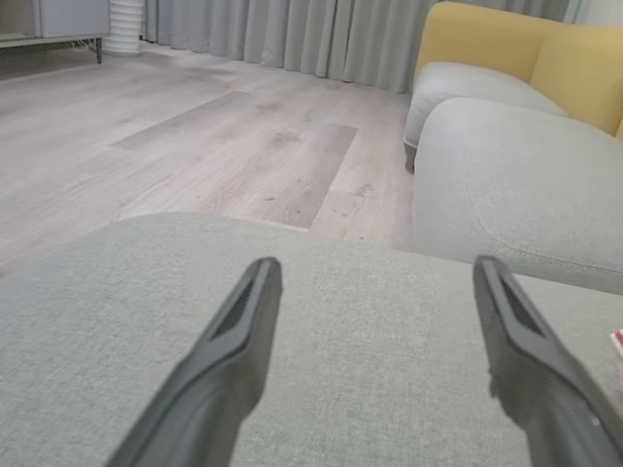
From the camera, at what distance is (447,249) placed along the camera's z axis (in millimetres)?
676

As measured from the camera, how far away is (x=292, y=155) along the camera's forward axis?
1.818 meters

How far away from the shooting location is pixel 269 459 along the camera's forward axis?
21.5 cm

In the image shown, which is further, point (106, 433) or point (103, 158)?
point (103, 158)

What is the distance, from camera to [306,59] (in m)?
3.606

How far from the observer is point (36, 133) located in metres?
1.661

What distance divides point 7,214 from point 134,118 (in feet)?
2.956

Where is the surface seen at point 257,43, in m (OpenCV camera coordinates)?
(-0.392, -1.399, 3.620)

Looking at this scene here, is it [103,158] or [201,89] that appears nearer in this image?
[103,158]

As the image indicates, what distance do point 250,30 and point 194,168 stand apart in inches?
94.38

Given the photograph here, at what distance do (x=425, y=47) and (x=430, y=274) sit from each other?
2.774m

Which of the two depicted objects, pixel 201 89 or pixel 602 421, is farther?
pixel 201 89

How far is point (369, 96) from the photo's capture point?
3.189 m

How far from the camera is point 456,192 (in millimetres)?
761

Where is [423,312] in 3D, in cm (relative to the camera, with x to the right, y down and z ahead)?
(7.8, 5.5, 33.1)

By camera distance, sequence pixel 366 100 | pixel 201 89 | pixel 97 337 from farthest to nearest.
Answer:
1. pixel 366 100
2. pixel 201 89
3. pixel 97 337

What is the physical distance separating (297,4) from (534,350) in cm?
376.9

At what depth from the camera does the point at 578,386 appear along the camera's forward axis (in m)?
0.065

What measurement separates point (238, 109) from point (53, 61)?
110.3 centimetres

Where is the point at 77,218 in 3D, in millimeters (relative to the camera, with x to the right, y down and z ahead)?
(-535, -35, 1186)

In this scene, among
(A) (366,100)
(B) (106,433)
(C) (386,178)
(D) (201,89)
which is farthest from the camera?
(A) (366,100)

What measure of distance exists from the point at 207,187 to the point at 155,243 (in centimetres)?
106.9

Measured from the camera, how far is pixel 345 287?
1.165 ft
